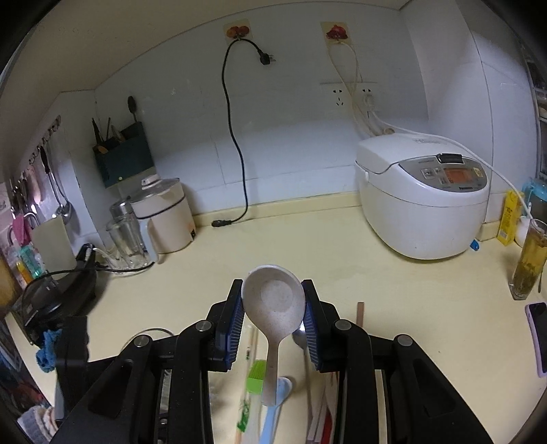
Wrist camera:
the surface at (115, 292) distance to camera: 44.5 centimetres.
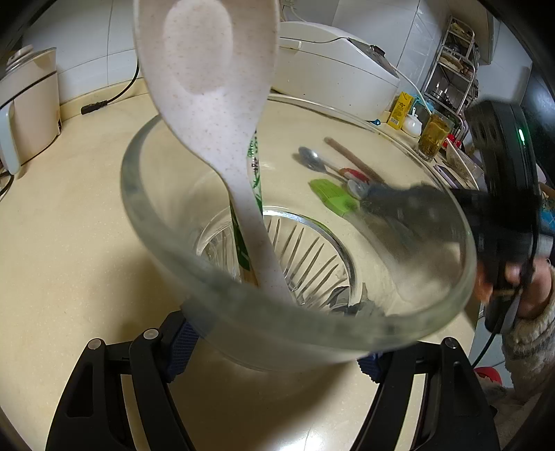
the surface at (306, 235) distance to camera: 17.1 centimetres.
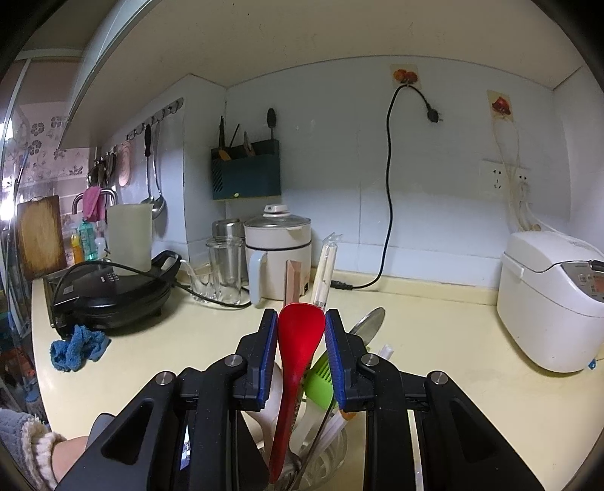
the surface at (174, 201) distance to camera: 62.2 centimetres.
